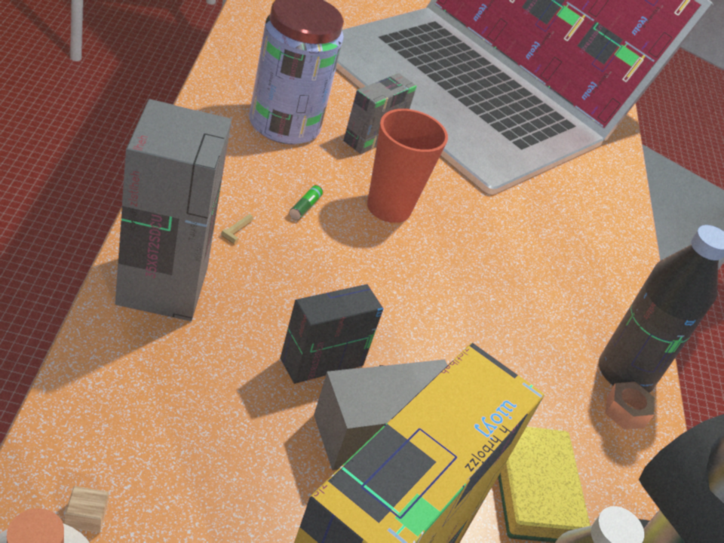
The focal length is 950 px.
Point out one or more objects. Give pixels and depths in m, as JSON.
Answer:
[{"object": "battery", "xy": [305, 202], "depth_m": 0.987}, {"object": "block", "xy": [87, 509], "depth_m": 0.681}]

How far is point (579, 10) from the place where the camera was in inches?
48.95

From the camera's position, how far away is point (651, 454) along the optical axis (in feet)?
2.844

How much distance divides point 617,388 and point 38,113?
186.3 centimetres

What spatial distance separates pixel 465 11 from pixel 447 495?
3.039 ft

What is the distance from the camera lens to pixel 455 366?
0.617 meters

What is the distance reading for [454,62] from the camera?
126.2 centimetres

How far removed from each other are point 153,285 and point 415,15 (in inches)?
26.58

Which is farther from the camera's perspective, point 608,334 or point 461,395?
point 608,334

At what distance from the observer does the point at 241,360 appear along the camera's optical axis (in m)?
0.837

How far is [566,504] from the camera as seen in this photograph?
30.46 inches

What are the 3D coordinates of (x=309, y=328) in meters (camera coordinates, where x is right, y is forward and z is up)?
(-0.043, 0.781, -0.047)

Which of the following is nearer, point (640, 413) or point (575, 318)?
point (640, 413)

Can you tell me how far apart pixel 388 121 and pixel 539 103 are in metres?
0.335

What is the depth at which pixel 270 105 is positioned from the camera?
1038 millimetres

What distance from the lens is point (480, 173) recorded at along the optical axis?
1.098 metres

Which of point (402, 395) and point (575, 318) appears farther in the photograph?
point (575, 318)

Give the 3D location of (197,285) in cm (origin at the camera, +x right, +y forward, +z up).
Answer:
(-14.3, 82.9, -1.2)
